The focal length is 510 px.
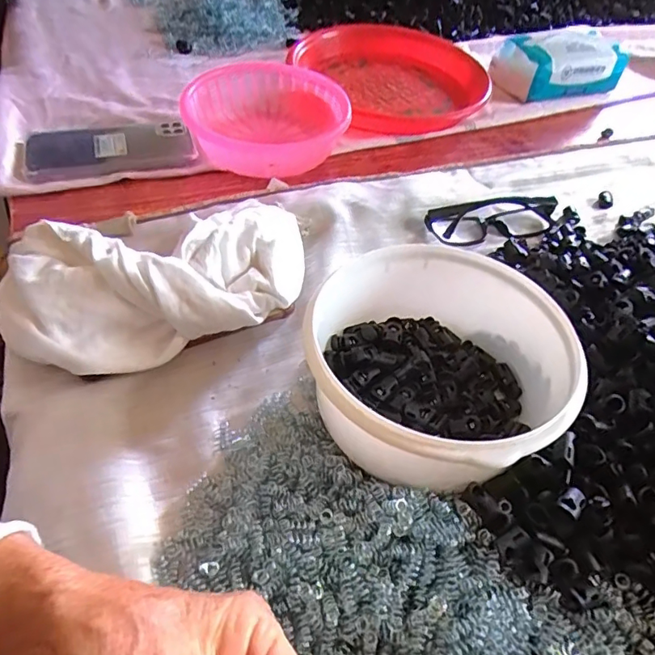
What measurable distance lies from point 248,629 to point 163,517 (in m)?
0.120

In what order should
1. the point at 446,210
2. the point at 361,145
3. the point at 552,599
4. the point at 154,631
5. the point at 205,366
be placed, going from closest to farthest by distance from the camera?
the point at 154,631 → the point at 552,599 → the point at 205,366 → the point at 446,210 → the point at 361,145

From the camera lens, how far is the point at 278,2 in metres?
0.852

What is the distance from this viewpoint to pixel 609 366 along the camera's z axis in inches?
12.98

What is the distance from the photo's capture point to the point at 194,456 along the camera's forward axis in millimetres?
326

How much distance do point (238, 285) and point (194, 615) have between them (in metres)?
0.226

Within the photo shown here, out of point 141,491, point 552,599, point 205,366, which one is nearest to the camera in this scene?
point 552,599

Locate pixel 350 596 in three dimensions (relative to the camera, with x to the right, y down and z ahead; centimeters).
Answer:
(1.2, 13.8, 25.9)

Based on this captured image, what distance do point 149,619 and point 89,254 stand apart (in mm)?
257

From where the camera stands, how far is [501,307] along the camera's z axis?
0.360 metres

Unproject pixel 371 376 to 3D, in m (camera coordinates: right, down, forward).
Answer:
(0.030, 0.033, 0.342)

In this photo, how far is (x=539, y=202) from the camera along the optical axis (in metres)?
0.515

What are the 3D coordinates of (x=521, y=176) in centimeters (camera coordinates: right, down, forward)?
(21.6, -16.7, 56.1)

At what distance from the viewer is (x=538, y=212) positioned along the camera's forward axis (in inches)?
20.20

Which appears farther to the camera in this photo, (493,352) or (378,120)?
(378,120)

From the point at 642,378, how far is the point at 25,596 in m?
0.344

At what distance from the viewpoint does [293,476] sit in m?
0.303

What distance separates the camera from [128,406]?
1.131 feet

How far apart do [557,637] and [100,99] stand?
689 mm

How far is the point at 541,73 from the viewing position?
0.651 metres

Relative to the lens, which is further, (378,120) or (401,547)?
(378,120)

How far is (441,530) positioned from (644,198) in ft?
1.520

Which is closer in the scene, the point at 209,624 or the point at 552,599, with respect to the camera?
the point at 209,624
